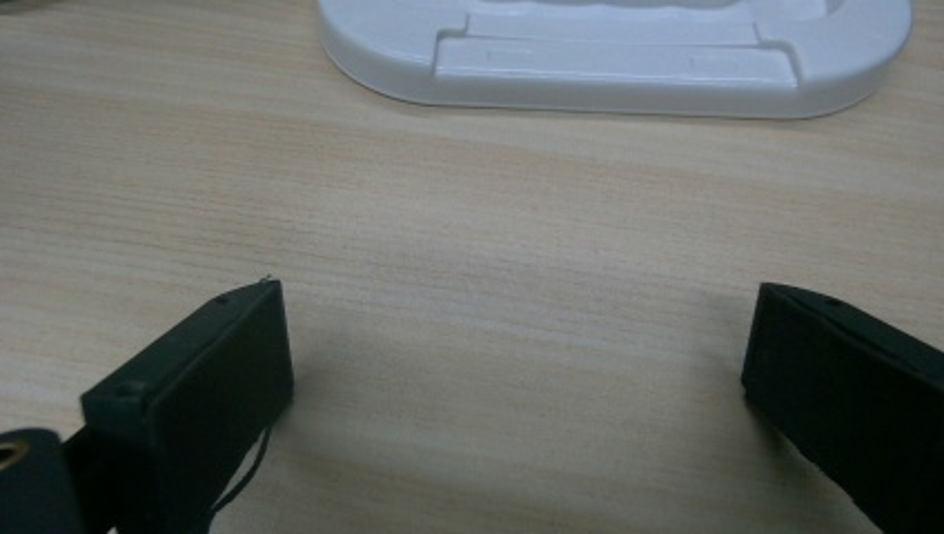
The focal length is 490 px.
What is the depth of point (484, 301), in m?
0.106
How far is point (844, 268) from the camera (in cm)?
11.0
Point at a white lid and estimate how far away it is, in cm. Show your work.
Position in the image: (735, 58)
Edge pixels: (332, 58), (891, 58)
Size in pixels = 891 − 332 = 559 px
Actual size ≈ 14.7 cm
Distance = focal length × actual size / size in pixels = 490 × 14.7 / 559 = 12.9 cm
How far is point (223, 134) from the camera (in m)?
0.129
